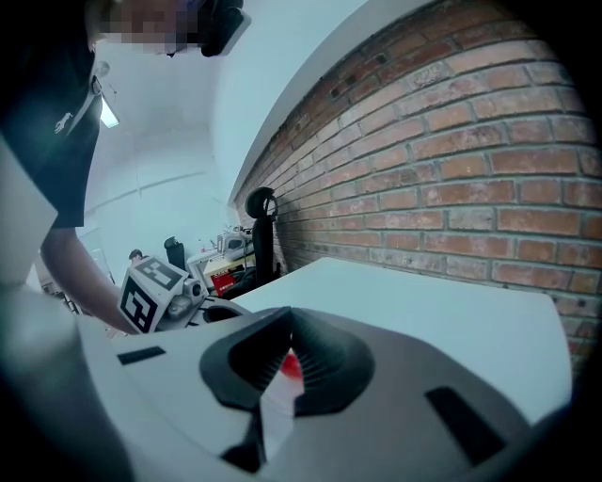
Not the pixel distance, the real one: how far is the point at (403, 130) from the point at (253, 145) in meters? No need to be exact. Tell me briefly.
The distance is about 0.69 metres.

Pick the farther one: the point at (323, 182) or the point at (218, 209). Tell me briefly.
The point at (218, 209), it's more distant.

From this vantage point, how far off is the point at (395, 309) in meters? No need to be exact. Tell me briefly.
That's 0.25 metres.

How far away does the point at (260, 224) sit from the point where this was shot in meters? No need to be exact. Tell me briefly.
I'd say 0.62 metres.

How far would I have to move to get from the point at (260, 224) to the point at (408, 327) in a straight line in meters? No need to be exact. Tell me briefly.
That's roughly 0.61 metres.

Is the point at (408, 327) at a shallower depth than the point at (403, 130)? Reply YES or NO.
YES

